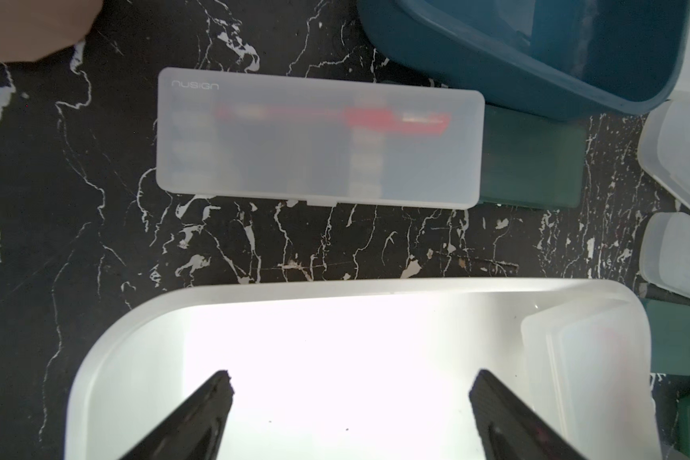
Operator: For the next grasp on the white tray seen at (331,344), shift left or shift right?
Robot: Left.
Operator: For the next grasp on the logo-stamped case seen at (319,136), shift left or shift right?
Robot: Left.
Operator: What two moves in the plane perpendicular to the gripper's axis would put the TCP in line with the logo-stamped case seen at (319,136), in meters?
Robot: Left: 0.021 meters / up: 0.064 meters.
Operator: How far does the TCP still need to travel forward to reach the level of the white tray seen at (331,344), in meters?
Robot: 0.082 meters.
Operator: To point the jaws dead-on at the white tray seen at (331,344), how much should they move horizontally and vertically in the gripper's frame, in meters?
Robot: Left: 0.017 meters / down: 0.073 meters.
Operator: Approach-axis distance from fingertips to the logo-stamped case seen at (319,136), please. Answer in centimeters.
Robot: 10.8 centimeters.
